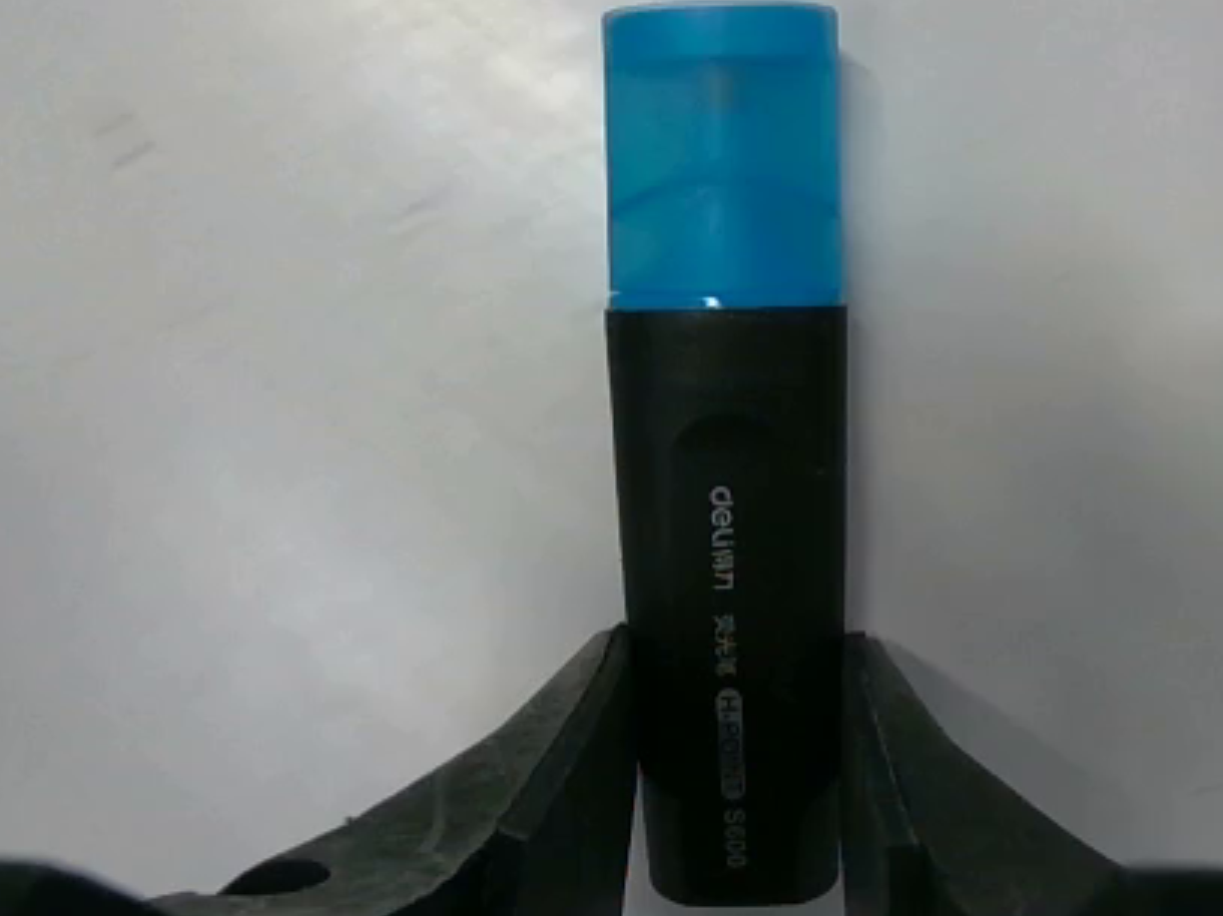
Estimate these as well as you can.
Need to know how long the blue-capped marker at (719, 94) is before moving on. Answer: 4.0 inches
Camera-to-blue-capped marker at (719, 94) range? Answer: 4.9 inches
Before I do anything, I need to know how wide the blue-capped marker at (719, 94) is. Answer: 1.0 inches
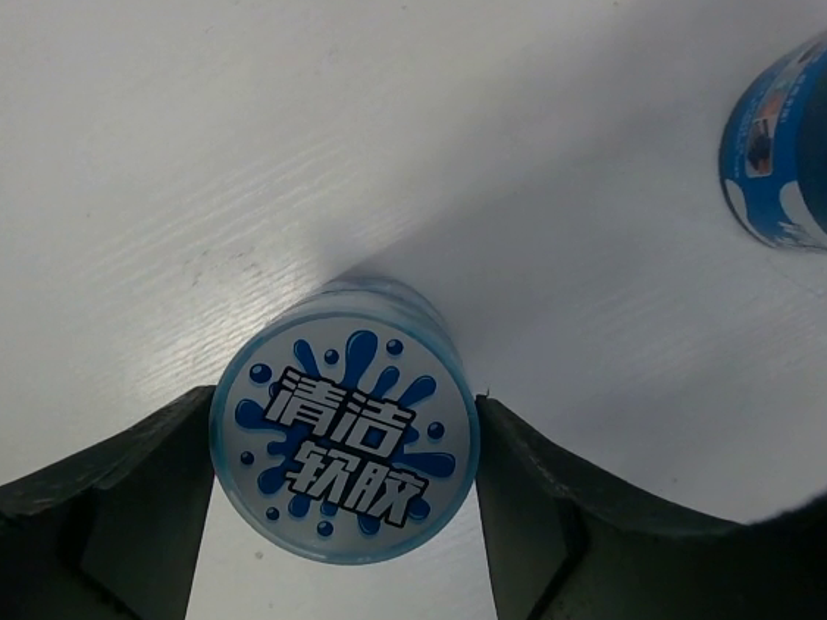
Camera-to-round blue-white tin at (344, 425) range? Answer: 5.2 inches
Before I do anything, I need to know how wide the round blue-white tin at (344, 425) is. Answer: 2.5 inches
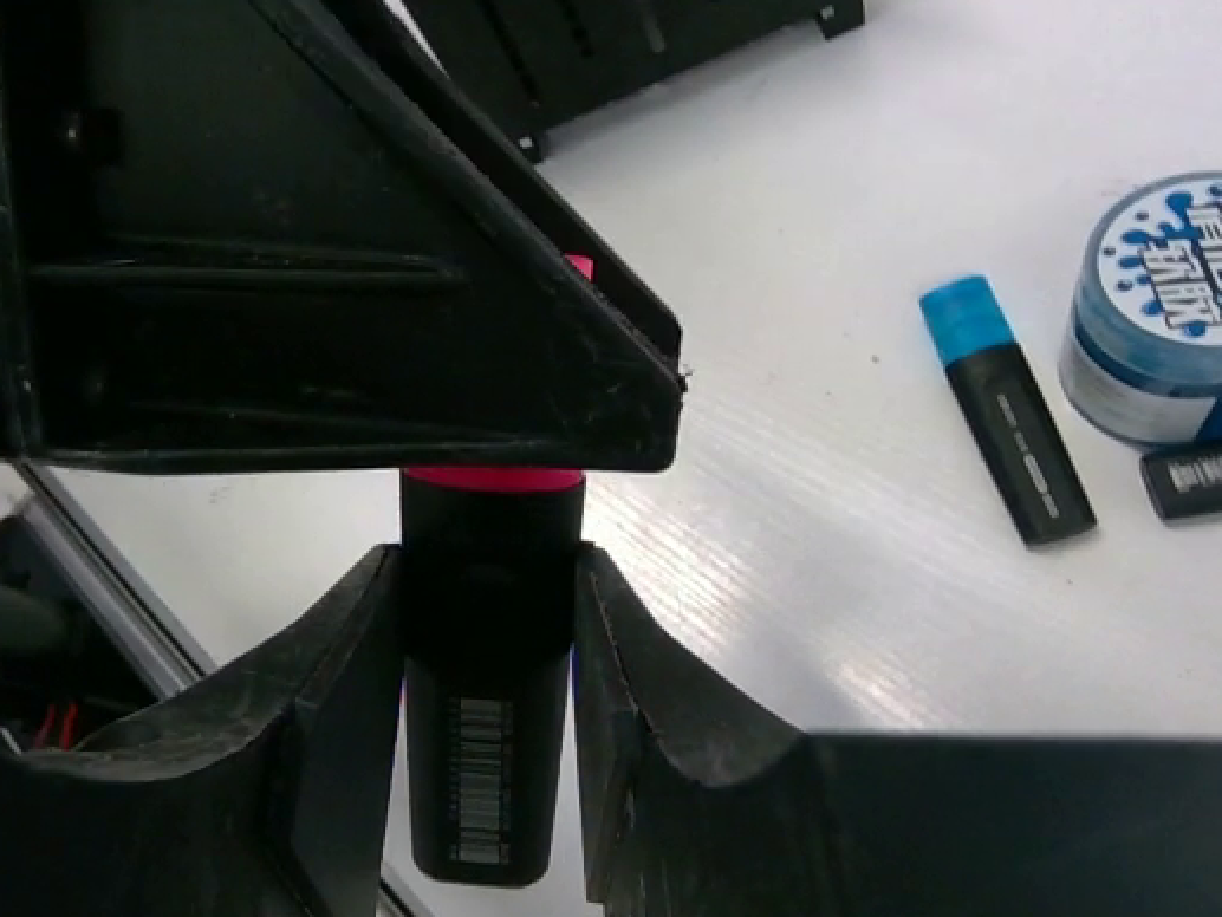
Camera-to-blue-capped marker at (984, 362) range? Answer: 13.3 inches
